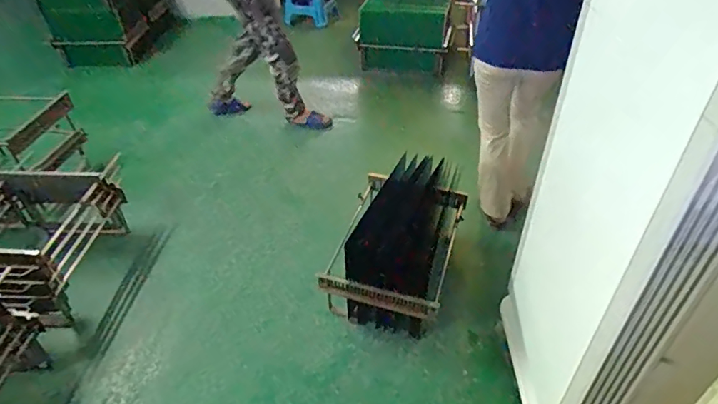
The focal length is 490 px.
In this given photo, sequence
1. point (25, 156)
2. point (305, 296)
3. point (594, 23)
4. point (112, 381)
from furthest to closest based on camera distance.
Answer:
point (25, 156), point (305, 296), point (112, 381), point (594, 23)

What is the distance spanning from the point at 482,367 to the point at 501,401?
0.477 feet

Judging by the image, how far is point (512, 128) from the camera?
2039 mm

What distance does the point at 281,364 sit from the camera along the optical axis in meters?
1.739

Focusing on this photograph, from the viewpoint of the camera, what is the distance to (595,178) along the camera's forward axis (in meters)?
1.283

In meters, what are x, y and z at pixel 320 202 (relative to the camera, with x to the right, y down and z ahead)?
(-0.196, 0.002, 2.443)

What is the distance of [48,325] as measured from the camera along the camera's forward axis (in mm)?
1777

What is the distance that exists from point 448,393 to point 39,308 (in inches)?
57.83

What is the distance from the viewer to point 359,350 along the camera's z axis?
1.728 metres

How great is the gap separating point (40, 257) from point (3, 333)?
324 millimetres

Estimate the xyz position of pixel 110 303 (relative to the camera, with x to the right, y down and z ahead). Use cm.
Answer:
(-98.0, 40.2, 191.8)

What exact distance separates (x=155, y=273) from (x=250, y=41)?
49.39 inches

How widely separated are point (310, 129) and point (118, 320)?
58.61 inches

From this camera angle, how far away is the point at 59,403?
1.714 meters

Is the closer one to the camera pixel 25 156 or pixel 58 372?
pixel 58 372

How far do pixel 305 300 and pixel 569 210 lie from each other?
3.424 feet

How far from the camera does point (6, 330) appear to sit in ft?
4.875

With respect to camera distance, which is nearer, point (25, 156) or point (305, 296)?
point (305, 296)

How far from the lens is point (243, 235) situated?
2.200m

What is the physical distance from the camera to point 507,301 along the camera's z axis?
5.731 ft

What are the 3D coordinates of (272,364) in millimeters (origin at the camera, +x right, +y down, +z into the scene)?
(-309, 583, 1743)

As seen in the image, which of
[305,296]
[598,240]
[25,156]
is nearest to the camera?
[598,240]

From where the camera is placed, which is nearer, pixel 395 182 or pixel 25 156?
pixel 395 182
